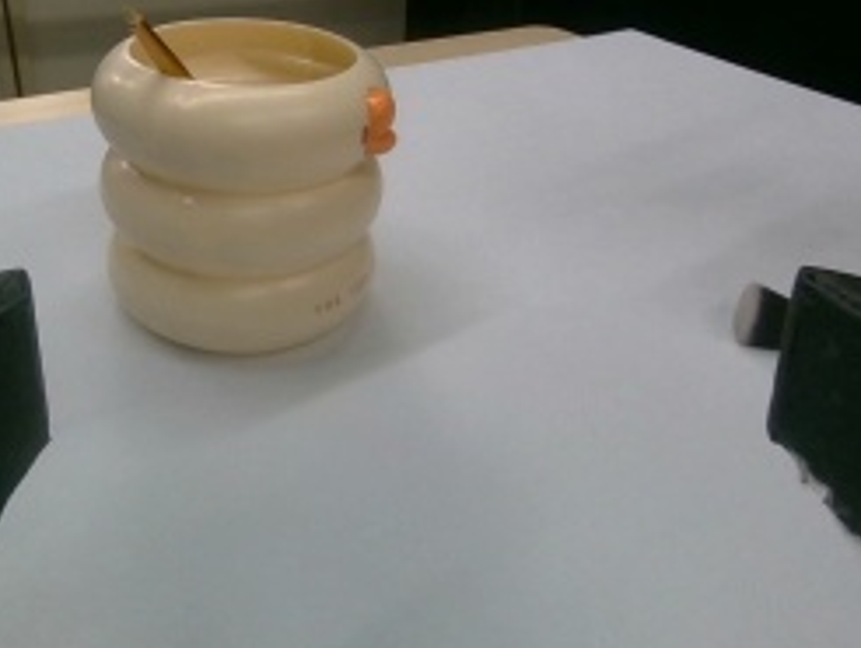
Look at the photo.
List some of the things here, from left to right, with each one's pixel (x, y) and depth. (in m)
wooden stick: [148, 40]; 0.220 m
cream ribbed cup: [243, 194]; 0.239 m

